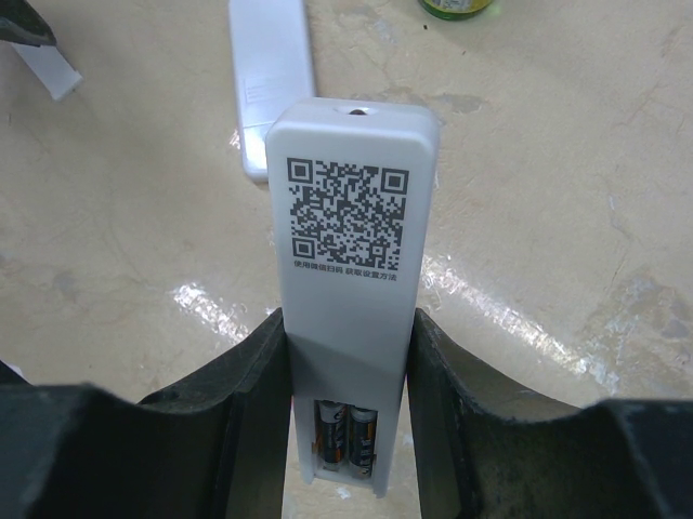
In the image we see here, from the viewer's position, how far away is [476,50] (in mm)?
291

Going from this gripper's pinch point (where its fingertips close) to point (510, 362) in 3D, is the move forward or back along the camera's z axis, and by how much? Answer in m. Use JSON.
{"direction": "forward", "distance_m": 0.121}

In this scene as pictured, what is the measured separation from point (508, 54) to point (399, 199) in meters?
0.258

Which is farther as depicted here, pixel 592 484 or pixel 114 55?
pixel 114 55

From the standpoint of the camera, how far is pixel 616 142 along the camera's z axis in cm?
27.7

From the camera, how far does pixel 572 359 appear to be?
267 mm

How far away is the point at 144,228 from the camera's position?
0.298m

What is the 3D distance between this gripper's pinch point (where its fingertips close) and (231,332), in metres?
0.162

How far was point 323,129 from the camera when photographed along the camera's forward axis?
82mm

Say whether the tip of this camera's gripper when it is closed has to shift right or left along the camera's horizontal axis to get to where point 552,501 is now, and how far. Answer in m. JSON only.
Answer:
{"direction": "right", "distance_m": 0.021}

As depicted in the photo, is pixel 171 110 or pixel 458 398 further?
pixel 171 110

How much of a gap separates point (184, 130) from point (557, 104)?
0.258 meters

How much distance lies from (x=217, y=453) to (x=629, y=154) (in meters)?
0.312

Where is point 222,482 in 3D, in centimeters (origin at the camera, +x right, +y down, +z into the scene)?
(-2.0, 3.3, 6.4)

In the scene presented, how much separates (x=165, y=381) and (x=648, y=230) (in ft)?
1.091

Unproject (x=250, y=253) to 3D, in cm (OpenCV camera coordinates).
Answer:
(-7.1, -0.9, 29.0)

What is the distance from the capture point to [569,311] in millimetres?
270

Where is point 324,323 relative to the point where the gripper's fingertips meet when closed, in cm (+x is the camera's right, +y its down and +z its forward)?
(-0.7, -0.3, -3.6)

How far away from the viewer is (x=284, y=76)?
281 millimetres

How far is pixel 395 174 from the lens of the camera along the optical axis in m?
0.085

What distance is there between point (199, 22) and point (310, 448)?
12.13 inches

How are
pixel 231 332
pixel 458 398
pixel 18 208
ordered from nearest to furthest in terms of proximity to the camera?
pixel 458 398 < pixel 231 332 < pixel 18 208

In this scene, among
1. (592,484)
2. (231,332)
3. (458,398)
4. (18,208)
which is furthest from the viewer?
(18,208)

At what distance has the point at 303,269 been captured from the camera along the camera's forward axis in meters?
0.103

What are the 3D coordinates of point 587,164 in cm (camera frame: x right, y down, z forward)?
(15.3, -6.7, 27.7)

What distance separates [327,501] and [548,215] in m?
0.233

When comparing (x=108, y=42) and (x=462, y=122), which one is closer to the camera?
(x=462, y=122)
